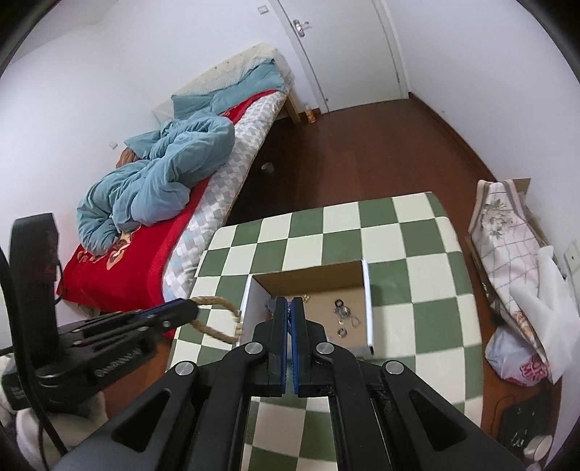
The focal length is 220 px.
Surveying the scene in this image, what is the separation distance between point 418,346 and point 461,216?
2.817 ft

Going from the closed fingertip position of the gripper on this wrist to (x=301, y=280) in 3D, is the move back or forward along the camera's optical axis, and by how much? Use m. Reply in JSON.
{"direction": "forward", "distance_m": 0.218}

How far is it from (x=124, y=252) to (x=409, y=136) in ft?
5.848

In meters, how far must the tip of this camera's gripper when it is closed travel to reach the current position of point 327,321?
0.228

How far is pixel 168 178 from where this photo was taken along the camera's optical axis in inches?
22.36

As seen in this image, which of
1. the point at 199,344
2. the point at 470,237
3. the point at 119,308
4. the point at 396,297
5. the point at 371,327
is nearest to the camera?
the point at 371,327

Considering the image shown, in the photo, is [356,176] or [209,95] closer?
[356,176]

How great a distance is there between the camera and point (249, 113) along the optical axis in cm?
121.8

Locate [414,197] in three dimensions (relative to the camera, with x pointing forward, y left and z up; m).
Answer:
(0.409, -0.264, 0.103)

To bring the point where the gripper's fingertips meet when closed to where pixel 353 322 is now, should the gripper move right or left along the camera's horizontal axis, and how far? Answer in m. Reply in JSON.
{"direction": "right", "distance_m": 0.097}

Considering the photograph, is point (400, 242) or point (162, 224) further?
point (162, 224)

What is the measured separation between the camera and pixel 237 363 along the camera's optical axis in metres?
0.070

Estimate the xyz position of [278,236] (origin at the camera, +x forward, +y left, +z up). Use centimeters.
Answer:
(49.0, 2.1, 2.3)

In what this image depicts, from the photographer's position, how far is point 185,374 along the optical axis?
0.061 metres

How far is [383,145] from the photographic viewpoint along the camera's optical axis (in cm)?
130.2

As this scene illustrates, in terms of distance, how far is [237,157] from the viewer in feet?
2.887

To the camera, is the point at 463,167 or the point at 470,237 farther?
the point at 463,167

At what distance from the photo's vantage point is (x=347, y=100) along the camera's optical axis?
183.4cm

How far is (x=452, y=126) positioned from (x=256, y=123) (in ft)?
4.245

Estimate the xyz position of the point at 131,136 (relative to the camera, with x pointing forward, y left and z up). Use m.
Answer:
(1.763, 1.708, 1.190)

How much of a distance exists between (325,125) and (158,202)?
1694mm

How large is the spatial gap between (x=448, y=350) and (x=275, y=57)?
225.6 centimetres

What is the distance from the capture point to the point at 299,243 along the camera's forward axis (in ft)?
1.494

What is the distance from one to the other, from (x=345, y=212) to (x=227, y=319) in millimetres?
323

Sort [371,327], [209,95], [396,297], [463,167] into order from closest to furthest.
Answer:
[371,327] → [396,297] → [463,167] → [209,95]

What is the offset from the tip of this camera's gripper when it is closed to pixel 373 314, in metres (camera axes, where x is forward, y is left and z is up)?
(0.181, -0.128, -0.067)

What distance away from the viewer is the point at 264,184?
151.3cm
